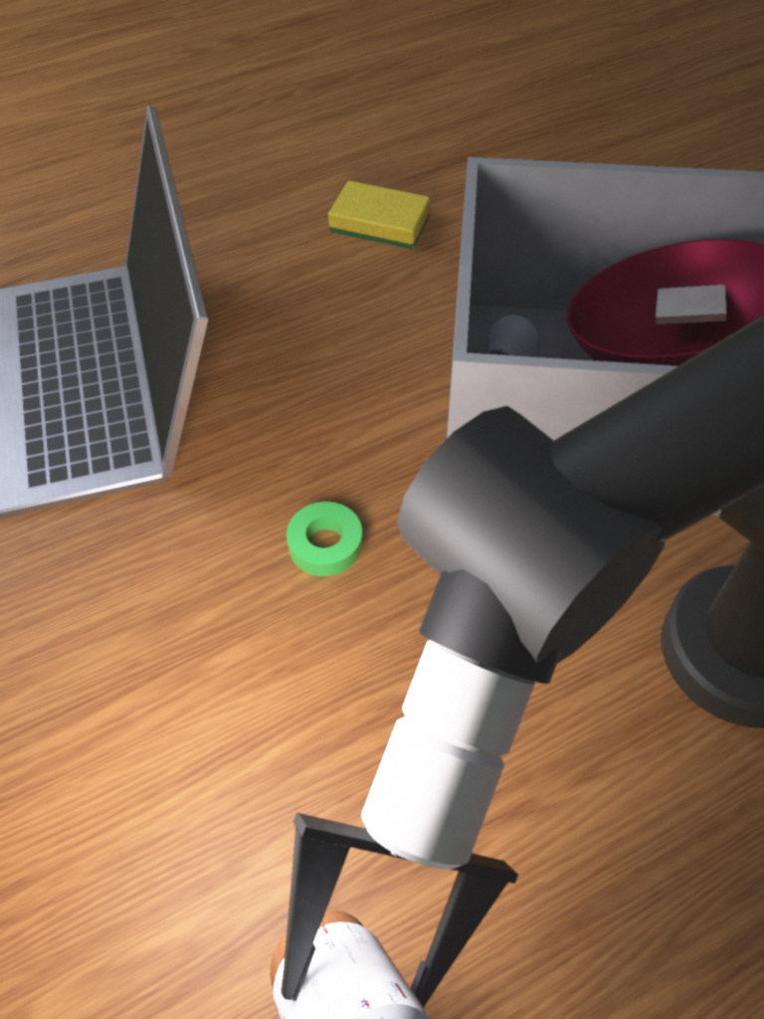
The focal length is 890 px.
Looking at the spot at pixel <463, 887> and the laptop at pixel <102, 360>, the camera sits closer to the spot at pixel <463, 887>.
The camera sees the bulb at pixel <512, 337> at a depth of 85.5 cm.
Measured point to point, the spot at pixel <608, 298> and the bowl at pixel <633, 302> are 2.6 cm apart.
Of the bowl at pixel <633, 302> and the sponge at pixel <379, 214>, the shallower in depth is the bowl.
